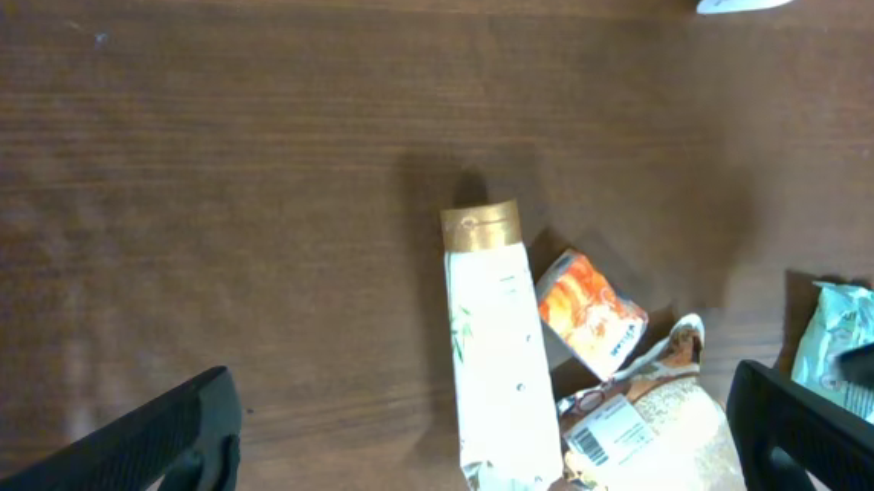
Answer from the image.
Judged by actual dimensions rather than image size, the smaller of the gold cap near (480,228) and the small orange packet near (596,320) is the gold cap.
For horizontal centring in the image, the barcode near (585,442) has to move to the left.
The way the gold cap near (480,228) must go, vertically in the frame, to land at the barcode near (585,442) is down.
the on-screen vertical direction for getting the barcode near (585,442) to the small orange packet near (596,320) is up
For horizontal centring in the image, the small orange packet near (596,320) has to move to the left.
